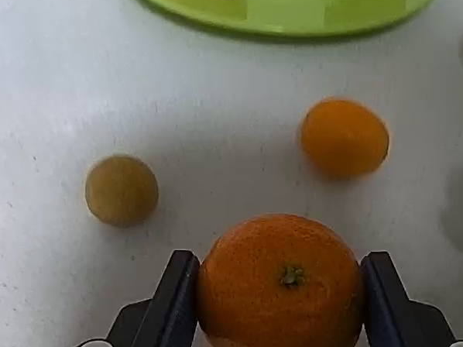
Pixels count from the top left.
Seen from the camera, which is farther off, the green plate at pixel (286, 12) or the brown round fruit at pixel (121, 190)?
The green plate.
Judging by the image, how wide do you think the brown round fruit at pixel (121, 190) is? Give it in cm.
2.8 centimeters.
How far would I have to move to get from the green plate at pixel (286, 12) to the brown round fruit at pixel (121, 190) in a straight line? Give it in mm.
137 millimeters.
